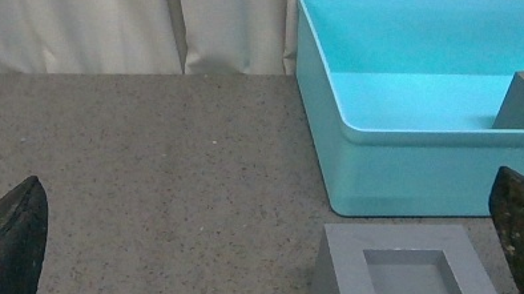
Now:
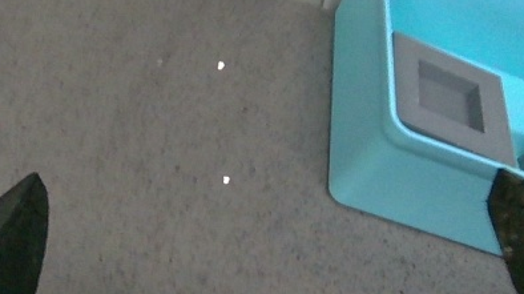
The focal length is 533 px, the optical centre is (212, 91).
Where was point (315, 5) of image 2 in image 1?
[279, 74]
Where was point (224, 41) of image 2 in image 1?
[211, 124]
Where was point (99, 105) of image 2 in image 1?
[125, 201]
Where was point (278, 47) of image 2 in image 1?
[257, 115]
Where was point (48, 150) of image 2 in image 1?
[94, 246]
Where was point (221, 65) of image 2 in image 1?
[214, 142]
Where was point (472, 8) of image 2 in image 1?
[402, 32]
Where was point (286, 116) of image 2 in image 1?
[279, 164]
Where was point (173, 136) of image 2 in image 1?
[191, 206]
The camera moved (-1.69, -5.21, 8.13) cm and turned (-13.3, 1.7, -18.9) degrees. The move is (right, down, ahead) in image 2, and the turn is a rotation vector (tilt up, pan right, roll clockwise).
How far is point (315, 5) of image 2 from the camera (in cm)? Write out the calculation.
Same point in image 1: (279, 74)
Lens distortion: small
Corrected for the turn = (279, 74) rotated by (13.3, -1.7, 18.9) degrees = (288, -29)
Parallax in y = -29 - 5 = -34 px
Pixels from centre = -29 - 91 = -120 px
Depth = (focal length · move down - pixels from centre · move ahead) / parallax = (533 · (-5.21) - (-120) · 8.13) / (-34) = (-2776.93 - (-975.6)) / (-34) = -1801.33 / (-34) = 53.0 cm
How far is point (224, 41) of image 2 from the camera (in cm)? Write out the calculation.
Same point in image 1: (211, 124)
Lens distortion: small
Corrected for the turn = (211, 124) rotated by (13.3, -1.7, 18.9) degrees = (205, -3)
Parallax in y = -3 - 41 = -44 px
Pixels from centre = -3 - 91 = -94 px
Depth = (focal length · move down - pixels from centre · move ahead) / parallax = (533 · (-5.21) - (-94) · 8.13) / (-44) = (-2776.93 - (-764.22)) / (-44) = -2012.71 / (-44) = 45.7 cm
